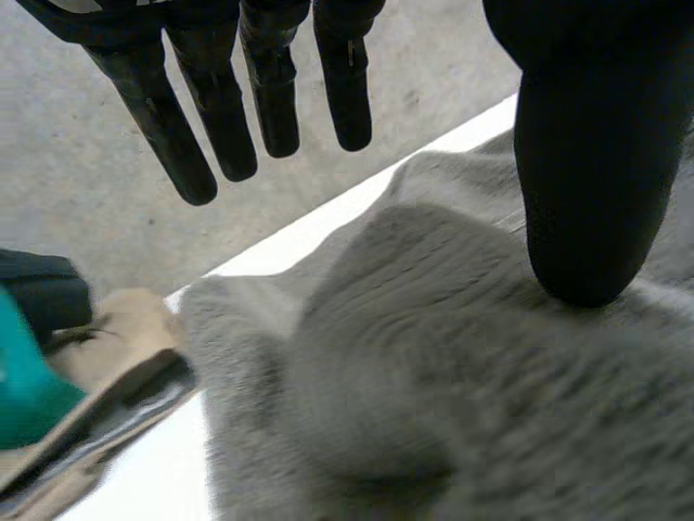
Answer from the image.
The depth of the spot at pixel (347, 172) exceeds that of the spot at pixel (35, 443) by 0.411 metres.
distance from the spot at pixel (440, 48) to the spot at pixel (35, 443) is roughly 0.670 metres
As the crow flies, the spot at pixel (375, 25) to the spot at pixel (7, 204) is 0.553 metres.
